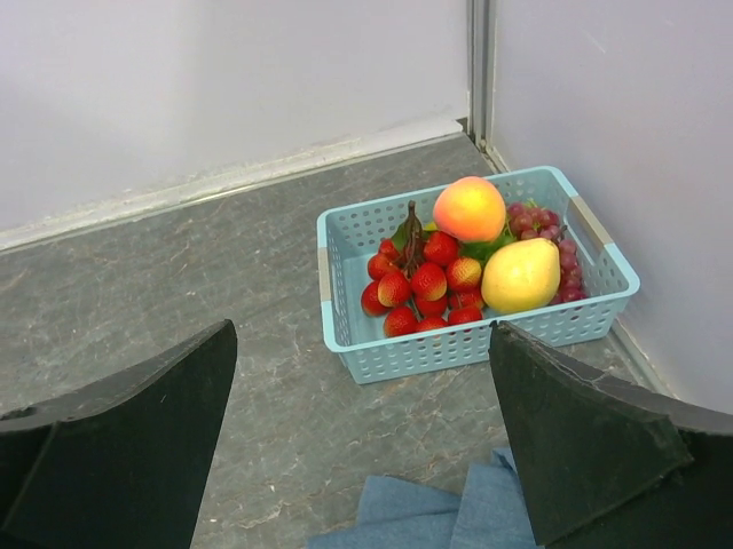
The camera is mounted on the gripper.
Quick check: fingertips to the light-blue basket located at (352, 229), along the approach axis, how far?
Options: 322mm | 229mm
322mm
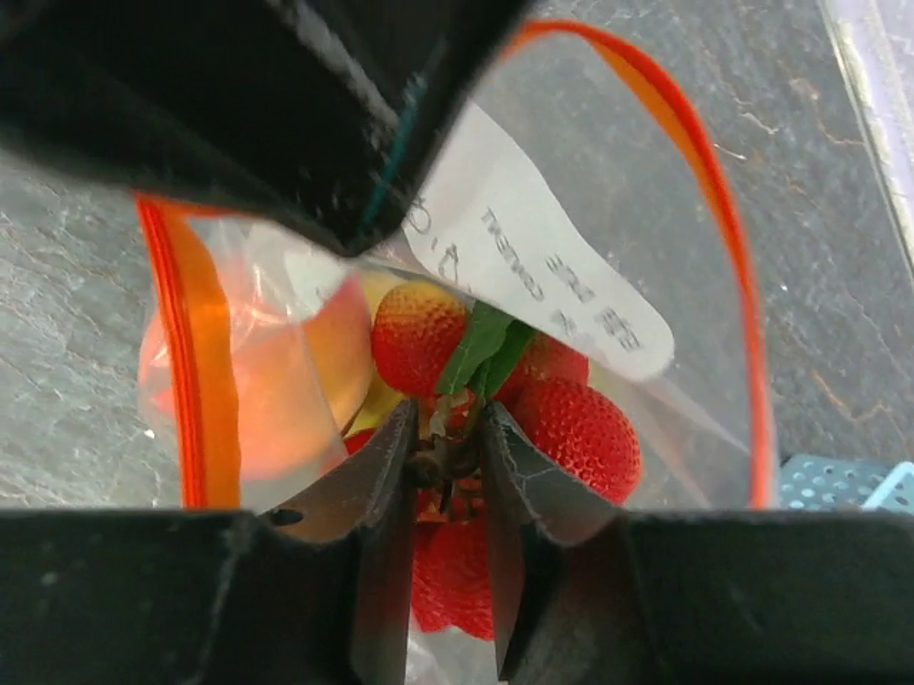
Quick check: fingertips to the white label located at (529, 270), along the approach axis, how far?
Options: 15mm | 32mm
15mm
